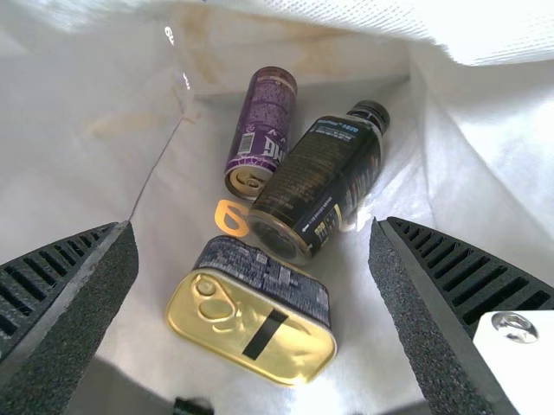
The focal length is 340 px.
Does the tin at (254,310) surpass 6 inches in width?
no
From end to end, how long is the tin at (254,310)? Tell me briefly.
It measures roughly 3.8 inches.
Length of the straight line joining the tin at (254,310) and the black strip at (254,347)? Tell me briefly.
1.1 inches
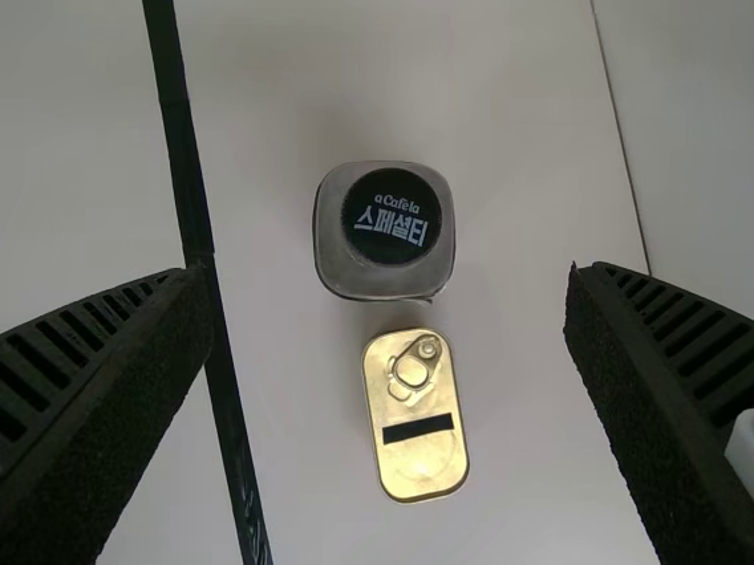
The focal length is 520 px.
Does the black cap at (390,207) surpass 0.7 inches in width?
yes
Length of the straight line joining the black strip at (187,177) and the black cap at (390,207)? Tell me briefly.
8.4 inches
